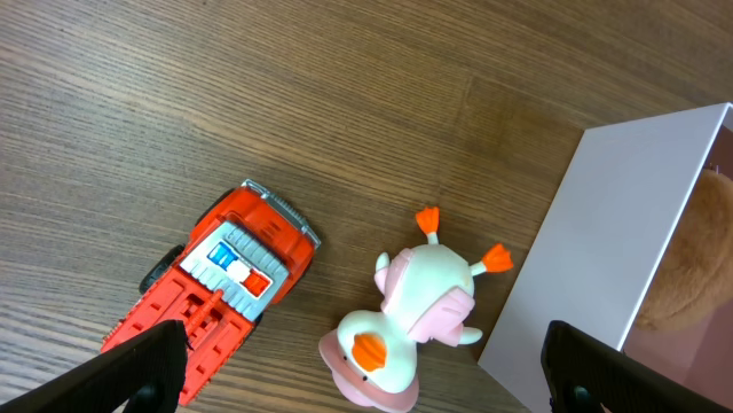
Centring the red toy truck horizontally in the photo means moving it to the right.
To place the brown plush at the red toy truck, the robot would have to move it horizontally to the left in the image.
To place the brown plush at the pink-and-white duck toy, the robot would have to move it horizontally to the left in the image.
